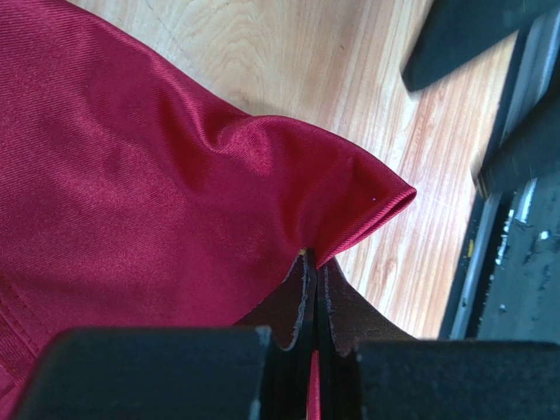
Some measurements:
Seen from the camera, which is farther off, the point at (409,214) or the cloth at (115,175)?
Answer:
The point at (409,214).
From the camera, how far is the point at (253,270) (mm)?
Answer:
Around 163 millimetres.
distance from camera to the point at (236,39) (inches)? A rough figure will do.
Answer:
Around 6 inches.
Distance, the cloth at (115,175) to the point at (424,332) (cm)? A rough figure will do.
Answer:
Around 19 centimetres.
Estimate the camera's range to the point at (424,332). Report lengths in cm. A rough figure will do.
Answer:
Around 23 centimetres.
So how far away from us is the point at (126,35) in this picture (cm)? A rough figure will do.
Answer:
Around 14 centimetres.
